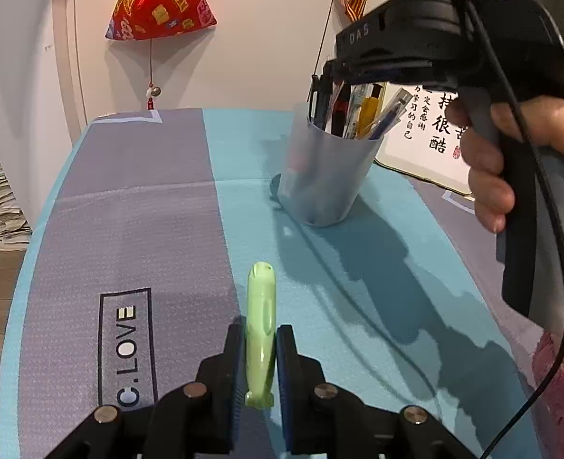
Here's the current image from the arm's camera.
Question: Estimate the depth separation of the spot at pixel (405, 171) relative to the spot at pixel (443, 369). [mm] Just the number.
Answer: 190

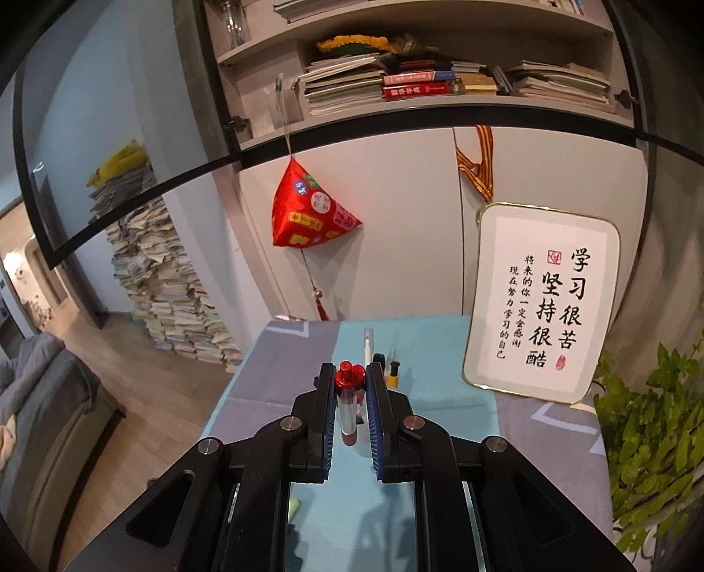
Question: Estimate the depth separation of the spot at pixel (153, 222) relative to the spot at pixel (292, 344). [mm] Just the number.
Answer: 286

